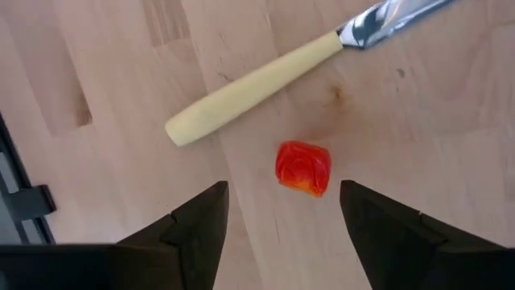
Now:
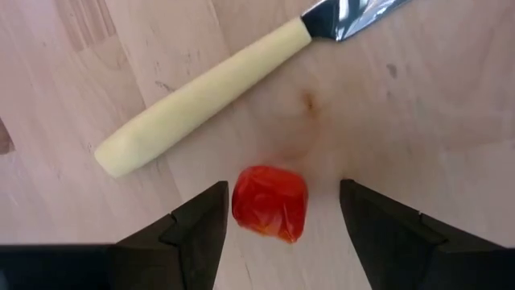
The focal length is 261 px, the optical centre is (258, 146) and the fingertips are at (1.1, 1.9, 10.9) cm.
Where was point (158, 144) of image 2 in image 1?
[219, 121]
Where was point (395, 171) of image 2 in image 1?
[399, 151]
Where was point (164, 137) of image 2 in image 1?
[224, 116]
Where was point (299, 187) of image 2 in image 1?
[325, 157]
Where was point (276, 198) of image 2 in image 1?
[309, 162]
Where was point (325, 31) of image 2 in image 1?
[353, 42]
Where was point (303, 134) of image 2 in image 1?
[330, 117]
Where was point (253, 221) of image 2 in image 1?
[290, 178]
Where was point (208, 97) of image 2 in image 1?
[260, 87]
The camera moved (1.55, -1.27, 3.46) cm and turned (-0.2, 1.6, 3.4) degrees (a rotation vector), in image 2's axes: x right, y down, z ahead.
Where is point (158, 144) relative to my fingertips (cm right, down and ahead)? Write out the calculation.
Same point in image 1: (219, 121)
Lens distortion: small
With the camera's turn undone = (219, 121) rotated by (0.2, -1.6, -3.4) degrees = (210, 123)
Parallax in x = 210 - 158 = 52 px
Pixels from centre = 210 - 258 = -48 px
Depth = (focal length * move right - pixels from centre * move ahead) / parallax = (261 * 1.55 - (-48) * 3.46) / 52 = (404.55 - (-166.08)) / 52 = 570.63 / 52 = 11.0 cm
Right of the camera = (x - centre x) * depth / focal length = (158 - 258) * 11.0 / 261 = -4.2 cm
Down from the camera = (y - centre y) * depth / focal length = (144 - 146) * 11.0 / 261 = -0.1 cm
Offset = (right, down, depth) - fingertips = (-4.2, -0.1, 11.0) - (1.1, 1.9, 10.9) = (-5.3, -2.0, 0.1) cm
Would the fingertips close on that exact spot? no
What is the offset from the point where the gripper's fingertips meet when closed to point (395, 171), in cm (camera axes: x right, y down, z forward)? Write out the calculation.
Same point in image 1: (399, 151)
Lens distortion: small
With the camera's turn undone = (399, 151) rotated by (0.2, -1.6, -3.4) degrees = (390, 142)
Parallax in y = 142 - 171 = -29 px
Pixels from centre = 142 - 146 = -4 px
Depth = (focal length * move down - pixels from centre * move ahead) / parallax = (261 * (-1.27) - (-4) * 3.46) / (-29) = (-331.47 - (-13.84)) / (-29) = -317.63 / (-29) = 11.0 cm
Right of the camera = (x - centre x) * depth / focal length = (395 - 258) * 11.0 / 261 = 5.8 cm
Down from the camera = (y - centre y) * depth / focal length = (171 - 146) * 11.0 / 261 = 1.1 cm
Offset = (right, down, depth) - fingertips = (5.8, 1.1, 11.0) - (1.1, 1.9, 10.9) = (4.7, -0.8, 0.1) cm
Would the fingertips close on that exact spot? maybe
